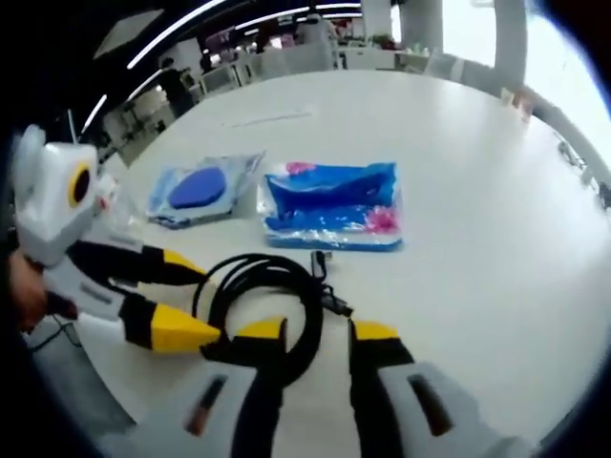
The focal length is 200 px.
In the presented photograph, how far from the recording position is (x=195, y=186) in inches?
10.14

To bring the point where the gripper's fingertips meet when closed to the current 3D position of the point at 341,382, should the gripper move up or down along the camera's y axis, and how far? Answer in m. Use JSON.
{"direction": "down", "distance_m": 0.052}

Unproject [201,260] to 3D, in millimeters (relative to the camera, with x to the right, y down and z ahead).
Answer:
(-122, 31, 192)

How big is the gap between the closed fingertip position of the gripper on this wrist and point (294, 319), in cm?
3.6

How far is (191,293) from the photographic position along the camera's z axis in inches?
6.71

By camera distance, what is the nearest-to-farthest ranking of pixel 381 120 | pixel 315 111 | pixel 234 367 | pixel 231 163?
pixel 234 367
pixel 231 163
pixel 381 120
pixel 315 111

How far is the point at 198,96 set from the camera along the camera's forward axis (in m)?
2.406

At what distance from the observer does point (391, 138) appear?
0.895ft

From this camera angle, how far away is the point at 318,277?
0.149 metres

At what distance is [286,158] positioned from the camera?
0.273 m

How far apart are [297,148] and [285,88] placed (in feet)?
1.523

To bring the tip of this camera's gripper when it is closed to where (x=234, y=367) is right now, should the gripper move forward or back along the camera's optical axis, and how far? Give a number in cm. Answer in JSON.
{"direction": "back", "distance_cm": 7.2}

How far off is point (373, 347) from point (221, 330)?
123 millimetres

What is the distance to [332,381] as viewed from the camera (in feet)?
0.377

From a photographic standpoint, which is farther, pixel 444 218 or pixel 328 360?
pixel 444 218

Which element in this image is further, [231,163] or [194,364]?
[231,163]

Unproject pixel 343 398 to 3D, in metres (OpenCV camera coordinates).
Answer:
(0.020, 0.119, 0.106)

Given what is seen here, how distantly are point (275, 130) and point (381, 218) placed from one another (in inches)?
10.98

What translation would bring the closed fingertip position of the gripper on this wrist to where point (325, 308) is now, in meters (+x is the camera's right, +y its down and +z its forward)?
(-0.003, 0.004, 0.021)

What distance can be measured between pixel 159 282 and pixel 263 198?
0.129 metres

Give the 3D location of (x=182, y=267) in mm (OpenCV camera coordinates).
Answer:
(-112, 30, 142)

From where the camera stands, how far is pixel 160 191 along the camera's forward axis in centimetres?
26.6

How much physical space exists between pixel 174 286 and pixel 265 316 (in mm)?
120

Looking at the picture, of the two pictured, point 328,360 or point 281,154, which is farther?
point 281,154

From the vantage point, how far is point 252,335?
0.273ft

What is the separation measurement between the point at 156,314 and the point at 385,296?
0.163 m

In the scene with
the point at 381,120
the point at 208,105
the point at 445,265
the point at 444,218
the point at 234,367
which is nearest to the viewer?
the point at 234,367
